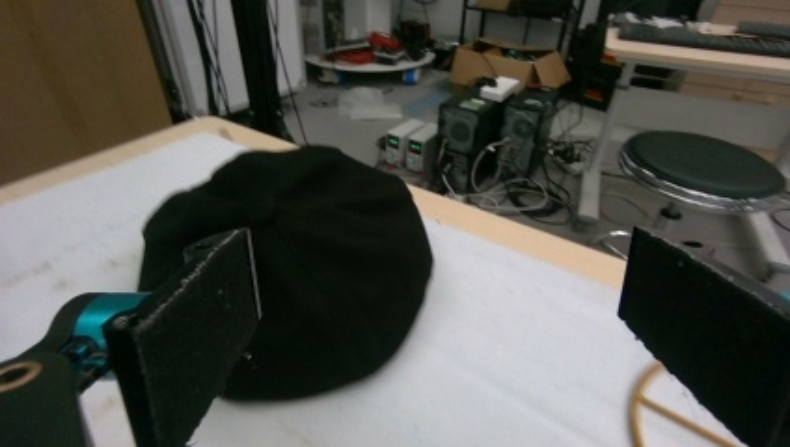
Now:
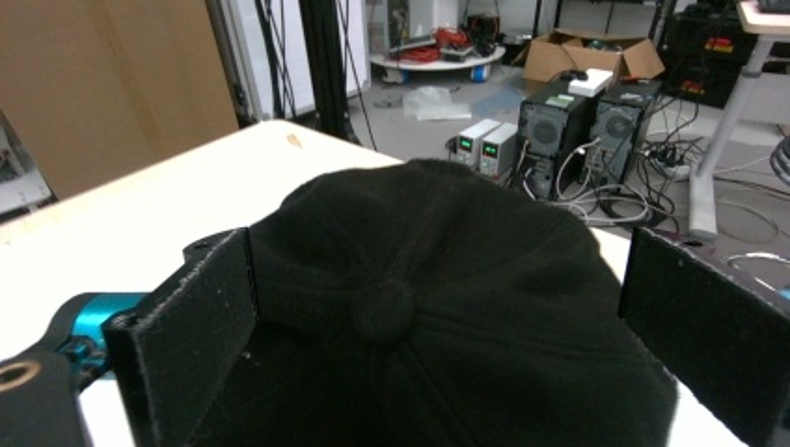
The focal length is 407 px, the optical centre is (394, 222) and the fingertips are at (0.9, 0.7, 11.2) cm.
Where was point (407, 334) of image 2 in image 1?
[272, 220]
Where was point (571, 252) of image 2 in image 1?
[381, 195]
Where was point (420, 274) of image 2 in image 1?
[286, 198]
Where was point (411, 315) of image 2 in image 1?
[273, 210]
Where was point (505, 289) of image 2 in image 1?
[328, 206]
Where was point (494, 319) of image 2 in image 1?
[319, 220]
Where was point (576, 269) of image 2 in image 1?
[383, 203]
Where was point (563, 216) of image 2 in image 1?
[388, 179]
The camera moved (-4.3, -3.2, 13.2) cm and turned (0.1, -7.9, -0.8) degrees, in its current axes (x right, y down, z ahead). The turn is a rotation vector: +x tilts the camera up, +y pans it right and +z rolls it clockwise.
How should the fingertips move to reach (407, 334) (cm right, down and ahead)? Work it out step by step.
In image 1: (272, 220)
Lens distortion: small
Corrected for the turn = (272, 220) rotated by (-0.1, 7.9, 0.8) degrees = (331, 219)
Disparity in y = 219 − 334 = -115 px
Pixels from centre = 219 − 222 = -3 px
Depth = (focal length × move down − pixels from centre × move ahead) ÷ disparity = (407 × (-3.2) − (-3) × 13.2) ÷ (-115) = (-1302.4 − (-39.6)) ÷ (-115) = -1262.8 ÷ (-115) = 11.0 cm
Right of the camera = (x − centre x) × depth ÷ focal length = (407 − 394) × 11.0 ÷ 407 = 0.4 cm
Down from the camera = (y − centre y) × depth ÷ focal length = (334 − 222) × 11.0 ÷ 407 = 3.0 cm
Offset = (right, down, depth) − fingertips = (0.4, 3.0, 11.0) − (0.9, 0.7, 11.2) = (-0.5, 2.3, -0.2) cm
If I closed now, would that point be between the fingertips? no
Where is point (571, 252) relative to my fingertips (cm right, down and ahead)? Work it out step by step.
In image 1: (381, 195)
Lens distortion: small
Corrected for the turn = (381, 195) rotated by (-0.1, 7.9, 0.8) degrees = (438, 196)
Disparity in x = 438 − 571 = -133 px
Pixels from centre = 438 − 394 = 44 px
Depth = (focal length × move right − pixels from centre × move ahead) ÷ disparity = (407 × (-4.3) − 44 × 13.2) ÷ (-133) = (-1750.1 − 580.8) ÷ (-133) = -2330.9 ÷ (-133) = 17.5 cm
Right of the camera = (x − centre x) × depth ÷ focal length = (571 − 394) × 17.5 ÷ 407 = 7.6 cm
Down from the camera = (y − centre y) × depth ÷ focal length = (252 − 222) × 17.5 ÷ 407 = 1.3 cm
Offset = (right, down, depth) − fingertips = (7.6, 1.3, 17.5) − (0.9, 0.7, 11.2) = (6.7, 0.6, 6.3) cm
If I closed now, would that point be between the fingertips? no
